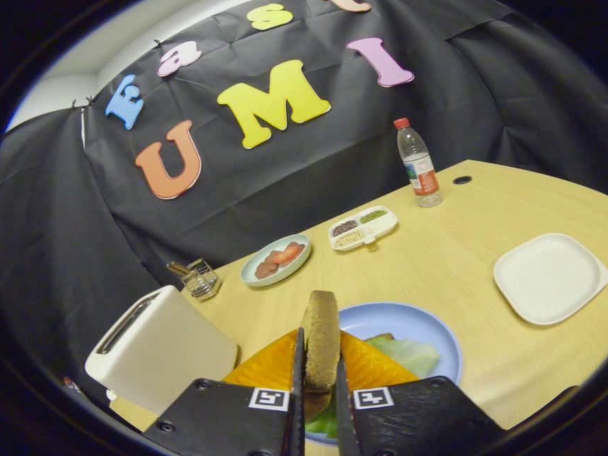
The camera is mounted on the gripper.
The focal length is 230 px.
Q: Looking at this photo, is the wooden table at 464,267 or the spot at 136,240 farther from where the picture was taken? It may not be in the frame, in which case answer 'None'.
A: the spot at 136,240
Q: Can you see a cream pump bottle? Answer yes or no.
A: no
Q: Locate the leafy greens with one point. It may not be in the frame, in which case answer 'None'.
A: 411,355
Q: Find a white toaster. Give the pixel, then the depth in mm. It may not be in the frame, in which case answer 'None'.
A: 159,348, 173 millimeters
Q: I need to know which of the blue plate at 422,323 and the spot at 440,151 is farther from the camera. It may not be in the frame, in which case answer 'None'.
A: the spot at 440,151
